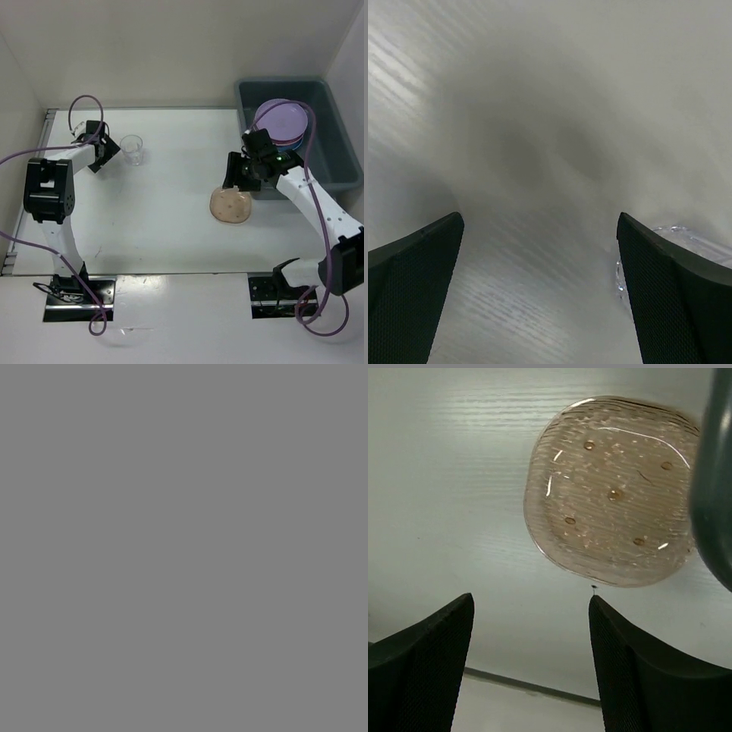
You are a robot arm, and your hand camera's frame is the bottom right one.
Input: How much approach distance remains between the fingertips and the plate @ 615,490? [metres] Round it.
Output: 0.13
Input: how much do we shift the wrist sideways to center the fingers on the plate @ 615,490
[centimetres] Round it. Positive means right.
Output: +6
